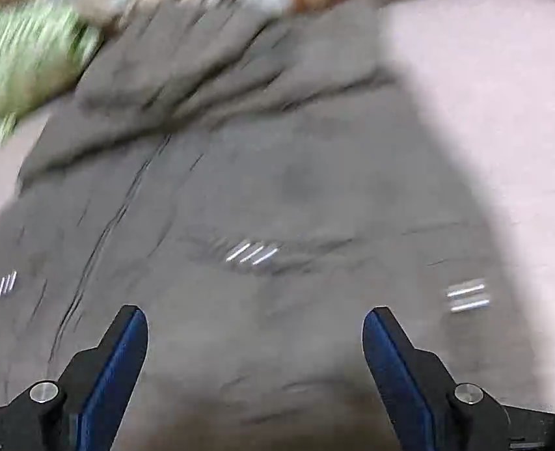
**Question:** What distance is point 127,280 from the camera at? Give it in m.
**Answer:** 0.251 m.

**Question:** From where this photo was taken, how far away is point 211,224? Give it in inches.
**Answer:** 10.5 in.

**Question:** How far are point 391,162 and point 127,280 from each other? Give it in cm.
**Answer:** 18.9 cm.

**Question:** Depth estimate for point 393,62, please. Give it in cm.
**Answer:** 34.9 cm.

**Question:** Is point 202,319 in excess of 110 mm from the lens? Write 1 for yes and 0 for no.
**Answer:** 1

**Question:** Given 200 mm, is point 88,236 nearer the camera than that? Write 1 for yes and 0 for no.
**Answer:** 0

